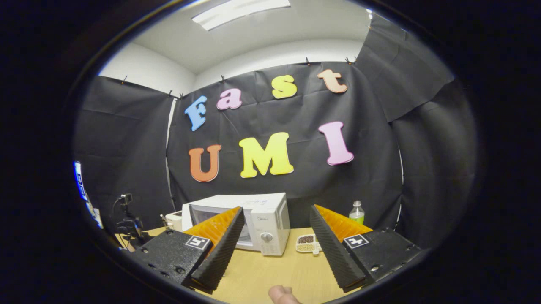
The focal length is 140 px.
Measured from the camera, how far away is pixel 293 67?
3.025ft

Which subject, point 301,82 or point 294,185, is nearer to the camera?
point 294,185

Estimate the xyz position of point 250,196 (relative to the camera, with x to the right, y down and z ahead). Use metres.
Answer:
(-0.107, 0.235, 0.649)

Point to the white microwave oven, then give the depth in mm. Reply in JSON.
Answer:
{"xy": [262, 221], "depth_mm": 392}

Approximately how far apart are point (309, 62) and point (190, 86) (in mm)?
1763

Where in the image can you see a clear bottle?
[357,212]

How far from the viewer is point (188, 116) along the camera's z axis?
1.023 metres

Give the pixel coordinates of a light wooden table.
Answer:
(270, 270)

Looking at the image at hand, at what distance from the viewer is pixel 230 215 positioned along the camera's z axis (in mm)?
123

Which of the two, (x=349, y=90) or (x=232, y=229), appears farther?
(x=349, y=90)

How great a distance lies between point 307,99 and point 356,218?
849 millimetres

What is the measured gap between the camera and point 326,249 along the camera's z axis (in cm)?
8.2

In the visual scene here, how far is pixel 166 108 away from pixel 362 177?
176.2cm

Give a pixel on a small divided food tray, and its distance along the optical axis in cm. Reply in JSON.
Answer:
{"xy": [306, 244], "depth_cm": 45.5}

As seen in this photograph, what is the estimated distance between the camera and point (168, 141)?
1024 millimetres

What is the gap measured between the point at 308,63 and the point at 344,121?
713mm

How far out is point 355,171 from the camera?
0.699m

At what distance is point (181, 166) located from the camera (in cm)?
94.1

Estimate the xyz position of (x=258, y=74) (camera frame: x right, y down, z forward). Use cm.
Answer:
(-11.1, -79.2, 98.3)

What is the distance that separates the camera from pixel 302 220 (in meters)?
0.730

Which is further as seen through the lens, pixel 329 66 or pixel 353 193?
pixel 329 66
